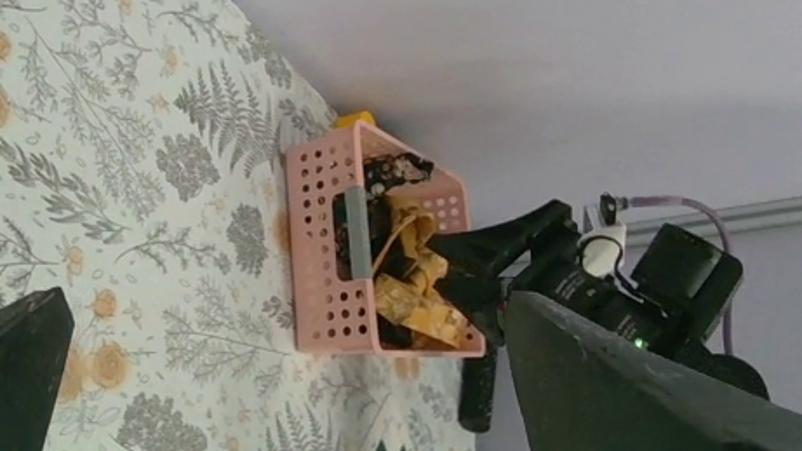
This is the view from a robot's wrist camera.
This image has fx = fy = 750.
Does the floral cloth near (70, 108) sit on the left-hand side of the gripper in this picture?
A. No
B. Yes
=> B
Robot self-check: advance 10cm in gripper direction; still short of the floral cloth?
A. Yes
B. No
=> A
